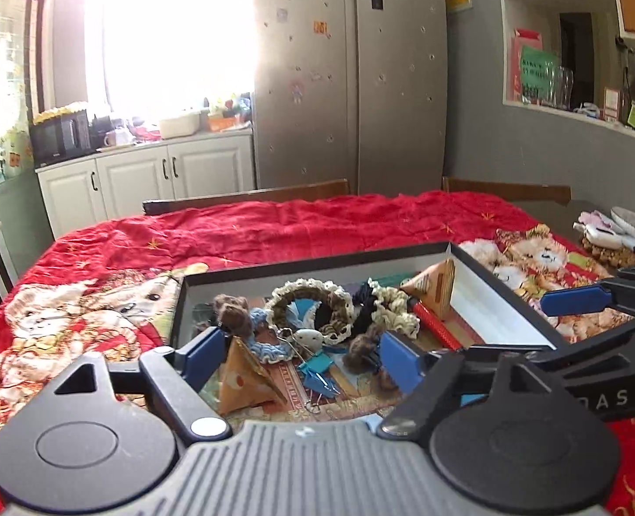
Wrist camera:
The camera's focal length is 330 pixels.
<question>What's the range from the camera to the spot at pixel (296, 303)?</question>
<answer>300mm from the camera.</answer>
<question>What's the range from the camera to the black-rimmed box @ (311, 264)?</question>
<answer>351mm from the camera.</answer>
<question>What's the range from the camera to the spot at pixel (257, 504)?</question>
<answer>40mm from the camera.</answer>
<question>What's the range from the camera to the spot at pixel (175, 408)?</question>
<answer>66mm from the camera.</answer>
